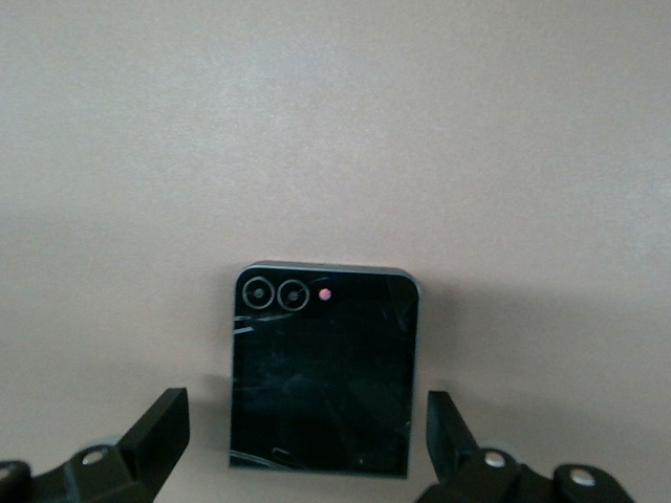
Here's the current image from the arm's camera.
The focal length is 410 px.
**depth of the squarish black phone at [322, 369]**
15.9 cm

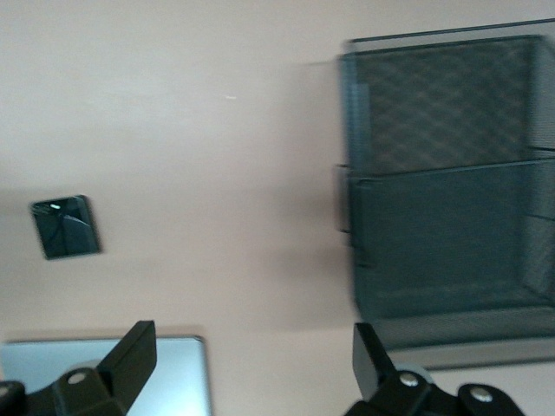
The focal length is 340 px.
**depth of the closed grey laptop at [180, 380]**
50.3 cm

